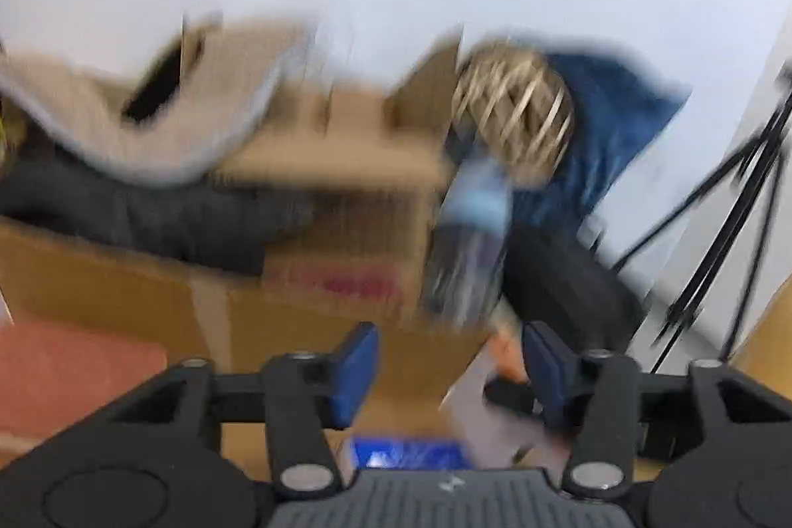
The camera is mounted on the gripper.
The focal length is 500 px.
Q: Check whether the width of the wicker ball is under 46 cm. Yes or no?
A: yes
Q: How far into the scene is the tripod at [761, 159], counting from the camera?
A: 80.1 cm
Q: Based on this photo, what's the distance between the pink sponge block at [44, 375] and the wicker ball at [517, 102]?
A: 64.7 cm
Q: How much distance separates the camera from the pink sponge block?
A: 16.2 cm
